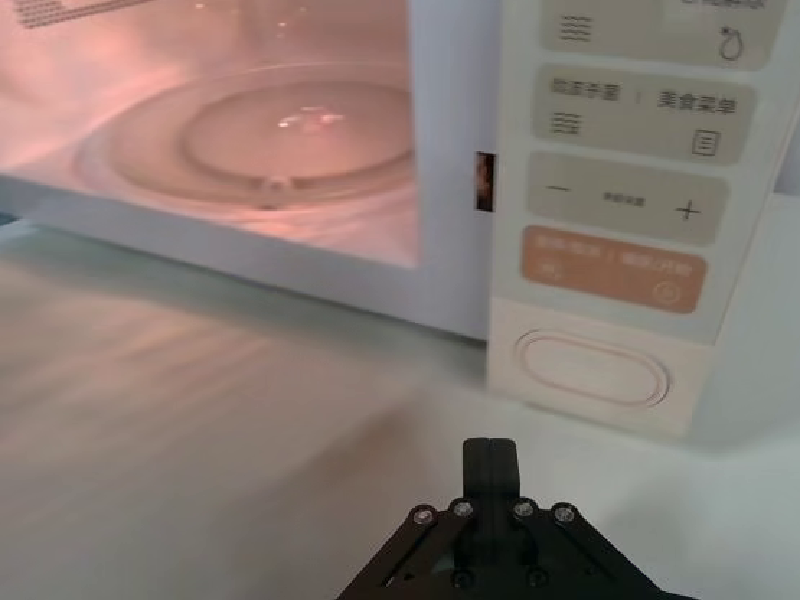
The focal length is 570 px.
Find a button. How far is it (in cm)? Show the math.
Position in the image: (660, 204)
Opposite edges: (529, 182), (723, 214)
Apparent size = √((723 - 529)² + (214 - 182)²) = 197 px
Physical size ≈ 5.7 cm
Depth = focal length · physical size / apparent size = 570 · 5.7 / 197 = 16.5 cm
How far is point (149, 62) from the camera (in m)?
0.440
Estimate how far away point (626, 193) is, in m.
0.170
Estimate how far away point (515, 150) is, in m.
0.175
